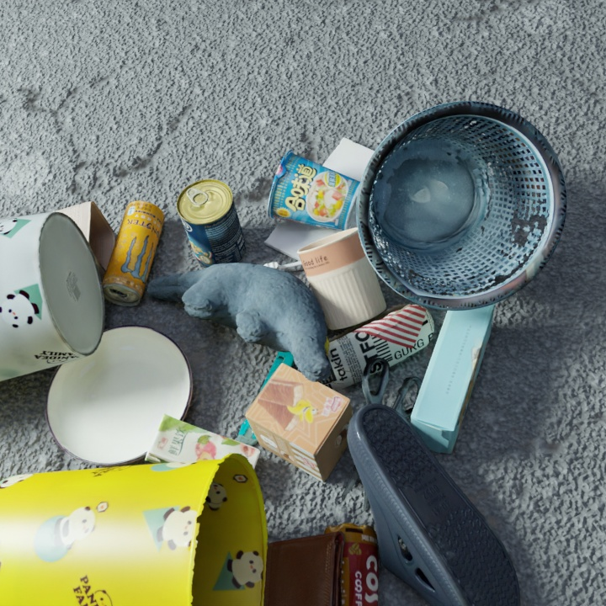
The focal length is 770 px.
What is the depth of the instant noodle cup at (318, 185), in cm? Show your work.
Edges: (272, 179), (353, 203)
Physical size ≈ 11.3 cm
Apparent size = √((353 - 272)² + (203 - 179)²) = 84 px
Depth = focal length · physical size / apparent size = 770 · 11.3 / 84 = 103.6 cm
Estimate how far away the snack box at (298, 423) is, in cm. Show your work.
Edges: (256, 396), (346, 447)
Physical size ≈ 11.9 cm
Apparent size = √((346 - 256)² + (447 - 396)²) = 103 px
Depth = focal length · physical size / apparent size = 770 · 11.9 / 103 = 89.0 cm
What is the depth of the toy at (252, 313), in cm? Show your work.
Edges: (149, 282), (330, 376)
Physical size ≈ 25.4 cm
Apparent size = √((330 - 149)² + (376 - 282)²) = 204 px
Depth = focal length · physical size / apparent size = 770 · 25.4 / 204 = 95.9 cm
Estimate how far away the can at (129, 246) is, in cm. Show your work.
Edges: (150, 202), (117, 304)
Physical size ≈ 15.1 cm
Apparent size = √((150 - 117)² + (304 - 202)²) = 107 px
Depth = focal length · physical size / apparent size = 770 · 15.1 / 107 = 108.7 cm
